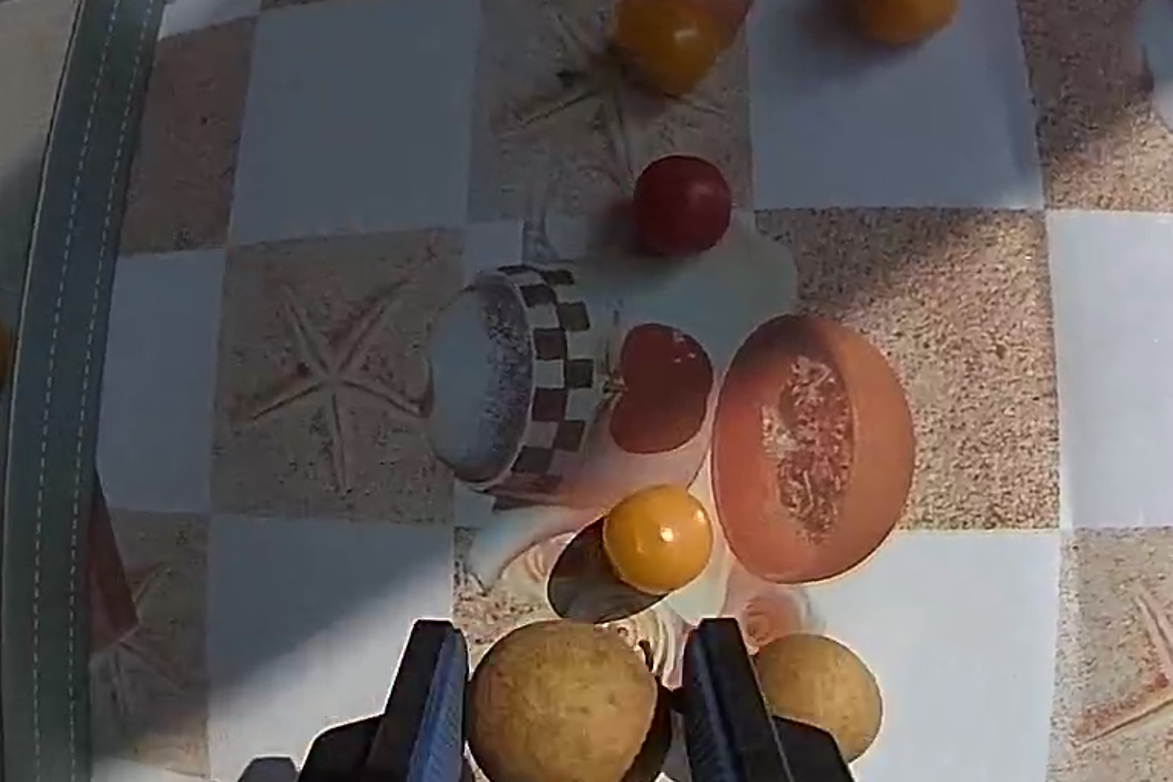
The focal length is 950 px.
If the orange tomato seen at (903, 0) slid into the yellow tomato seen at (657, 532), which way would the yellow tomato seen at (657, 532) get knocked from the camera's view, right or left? left
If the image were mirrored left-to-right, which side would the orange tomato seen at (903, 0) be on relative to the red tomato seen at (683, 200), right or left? left
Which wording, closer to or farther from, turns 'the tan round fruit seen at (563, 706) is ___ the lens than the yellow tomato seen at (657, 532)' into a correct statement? closer to
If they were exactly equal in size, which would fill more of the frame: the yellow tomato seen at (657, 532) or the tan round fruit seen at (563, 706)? the tan round fruit
